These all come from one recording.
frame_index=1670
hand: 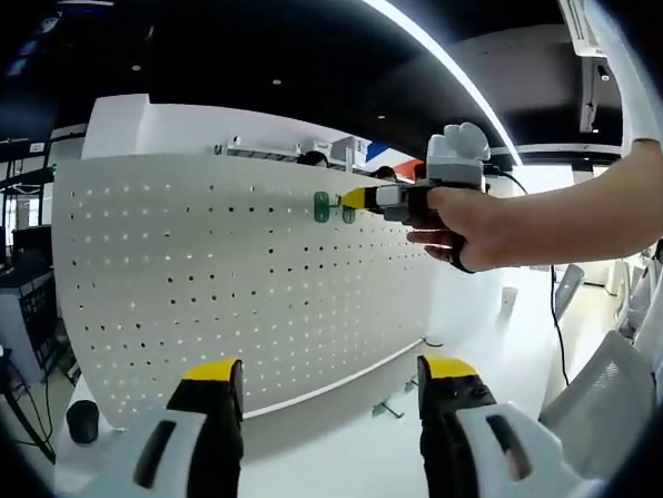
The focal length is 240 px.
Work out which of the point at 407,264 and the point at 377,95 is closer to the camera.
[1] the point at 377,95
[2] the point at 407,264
2
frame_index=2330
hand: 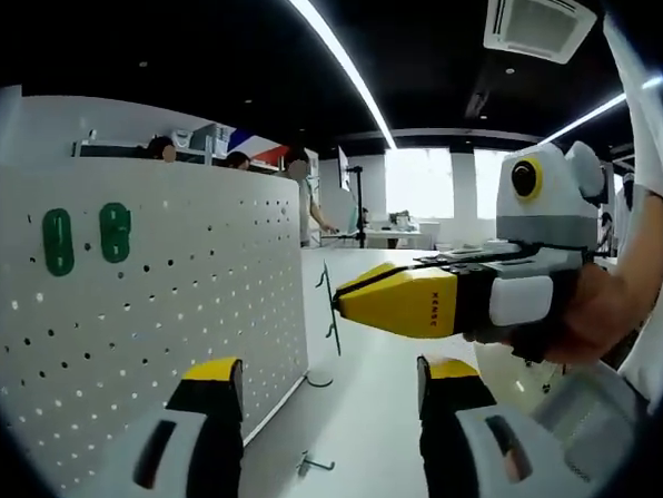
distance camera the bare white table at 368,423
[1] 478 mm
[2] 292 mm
2
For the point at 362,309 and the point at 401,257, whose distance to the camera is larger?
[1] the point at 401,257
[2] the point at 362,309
1
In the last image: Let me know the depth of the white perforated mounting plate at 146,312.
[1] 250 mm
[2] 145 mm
2
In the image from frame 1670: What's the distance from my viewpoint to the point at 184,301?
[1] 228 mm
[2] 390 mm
1
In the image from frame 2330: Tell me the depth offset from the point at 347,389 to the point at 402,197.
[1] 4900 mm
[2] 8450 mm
1
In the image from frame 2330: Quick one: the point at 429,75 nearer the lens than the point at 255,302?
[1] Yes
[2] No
2
